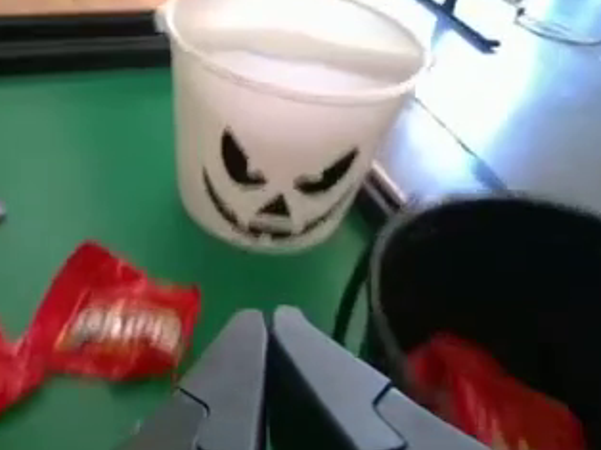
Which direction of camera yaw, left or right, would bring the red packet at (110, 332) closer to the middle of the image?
Left
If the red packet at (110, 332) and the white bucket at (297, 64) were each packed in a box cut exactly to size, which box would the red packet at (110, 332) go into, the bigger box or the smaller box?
The smaller box
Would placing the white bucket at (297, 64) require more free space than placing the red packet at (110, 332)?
Yes
